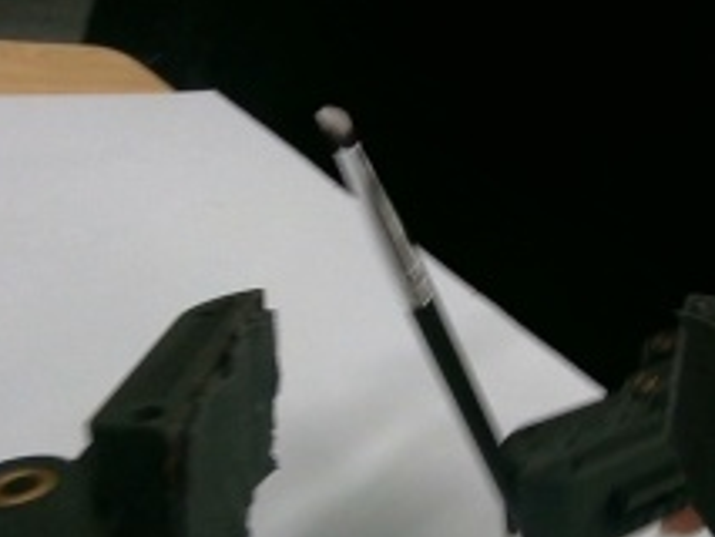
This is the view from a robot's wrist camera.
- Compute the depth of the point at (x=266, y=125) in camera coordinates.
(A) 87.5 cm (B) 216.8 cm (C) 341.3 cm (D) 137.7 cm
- D
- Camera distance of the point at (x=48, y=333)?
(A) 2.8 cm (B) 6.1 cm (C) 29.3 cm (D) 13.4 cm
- C
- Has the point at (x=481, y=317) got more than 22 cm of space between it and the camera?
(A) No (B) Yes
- B
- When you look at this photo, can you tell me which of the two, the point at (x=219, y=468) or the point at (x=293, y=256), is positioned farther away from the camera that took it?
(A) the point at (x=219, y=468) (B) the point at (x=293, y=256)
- B
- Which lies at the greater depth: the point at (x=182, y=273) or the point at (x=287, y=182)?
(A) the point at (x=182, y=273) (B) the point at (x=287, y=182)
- B
